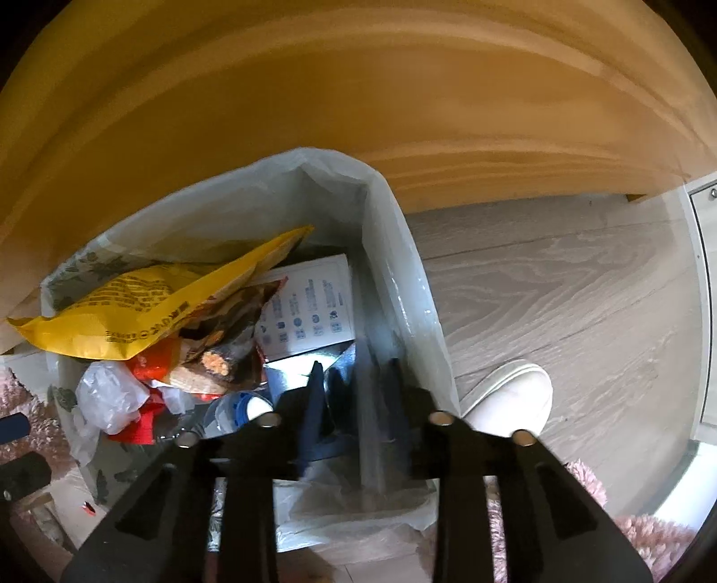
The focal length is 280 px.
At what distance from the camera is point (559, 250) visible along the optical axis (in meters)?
0.312

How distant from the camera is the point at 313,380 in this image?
0.106m

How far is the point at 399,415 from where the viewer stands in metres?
0.086

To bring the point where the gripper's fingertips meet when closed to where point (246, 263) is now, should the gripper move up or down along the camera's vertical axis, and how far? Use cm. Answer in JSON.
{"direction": "up", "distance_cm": 5.2}

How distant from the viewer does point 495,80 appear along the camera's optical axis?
0.322ft

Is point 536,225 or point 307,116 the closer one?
point 307,116

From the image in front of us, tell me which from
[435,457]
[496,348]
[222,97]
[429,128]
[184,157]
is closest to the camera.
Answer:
[435,457]

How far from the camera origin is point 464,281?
30.5 centimetres

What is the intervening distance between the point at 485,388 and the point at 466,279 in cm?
12.6

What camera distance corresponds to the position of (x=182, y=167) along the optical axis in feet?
0.381

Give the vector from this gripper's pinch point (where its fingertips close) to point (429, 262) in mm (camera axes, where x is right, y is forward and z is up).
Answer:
(81, 172, 75)

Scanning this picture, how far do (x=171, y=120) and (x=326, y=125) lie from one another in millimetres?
79

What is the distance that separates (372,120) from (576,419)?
0.464 metres

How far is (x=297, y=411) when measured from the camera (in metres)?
0.084

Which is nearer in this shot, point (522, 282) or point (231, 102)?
point (231, 102)

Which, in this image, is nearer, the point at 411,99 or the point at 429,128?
the point at 411,99

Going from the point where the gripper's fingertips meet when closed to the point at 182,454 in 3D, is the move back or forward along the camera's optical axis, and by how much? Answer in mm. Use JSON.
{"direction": "back", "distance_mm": 75}

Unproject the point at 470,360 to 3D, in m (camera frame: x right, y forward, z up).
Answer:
(0.130, 0.290, -0.072)

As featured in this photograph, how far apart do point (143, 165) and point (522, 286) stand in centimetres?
38.7

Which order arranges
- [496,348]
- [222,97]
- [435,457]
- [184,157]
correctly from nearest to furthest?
1. [435,457]
2. [222,97]
3. [184,157]
4. [496,348]

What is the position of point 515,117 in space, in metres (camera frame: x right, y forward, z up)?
(0.107, 0.134, 0.121)

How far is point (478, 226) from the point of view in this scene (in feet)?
1.017

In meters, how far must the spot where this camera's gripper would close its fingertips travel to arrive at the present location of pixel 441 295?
0.199

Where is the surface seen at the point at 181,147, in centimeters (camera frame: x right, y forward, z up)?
(-8.8, 10.4, 7.5)

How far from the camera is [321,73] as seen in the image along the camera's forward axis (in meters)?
0.088

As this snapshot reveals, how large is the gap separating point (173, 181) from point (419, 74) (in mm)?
142

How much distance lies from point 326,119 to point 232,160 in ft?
0.180
